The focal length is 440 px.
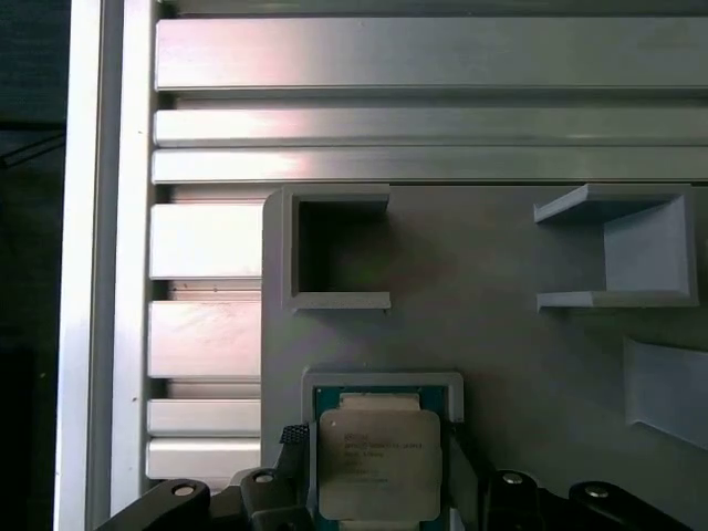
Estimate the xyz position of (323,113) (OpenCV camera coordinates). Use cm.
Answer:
(-1.2, -6.5, 18.3)

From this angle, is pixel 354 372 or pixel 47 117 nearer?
pixel 354 372

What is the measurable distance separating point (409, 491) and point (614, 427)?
8.5cm

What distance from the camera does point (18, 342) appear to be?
1.012 m

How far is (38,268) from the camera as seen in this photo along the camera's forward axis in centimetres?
102.8

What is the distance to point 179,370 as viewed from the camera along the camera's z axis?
177mm

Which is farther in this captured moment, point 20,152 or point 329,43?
point 20,152

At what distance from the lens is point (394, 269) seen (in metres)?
0.172

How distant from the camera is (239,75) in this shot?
0.604 ft

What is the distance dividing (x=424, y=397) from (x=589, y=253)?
0.087 m

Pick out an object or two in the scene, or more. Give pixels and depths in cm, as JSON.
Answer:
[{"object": "cpu", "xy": [379, 464], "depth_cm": 15.0}]

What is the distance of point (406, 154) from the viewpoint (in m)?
0.182

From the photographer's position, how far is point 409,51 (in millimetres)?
184

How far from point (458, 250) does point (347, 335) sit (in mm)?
55

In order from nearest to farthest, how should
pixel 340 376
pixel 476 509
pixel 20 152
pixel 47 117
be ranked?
pixel 476 509, pixel 340 376, pixel 20 152, pixel 47 117

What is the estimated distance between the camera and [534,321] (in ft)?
0.560

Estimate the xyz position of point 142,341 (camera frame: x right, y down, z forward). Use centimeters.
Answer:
(-8.6, 2.9, 17.8)

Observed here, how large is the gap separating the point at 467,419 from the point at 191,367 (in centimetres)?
11.1
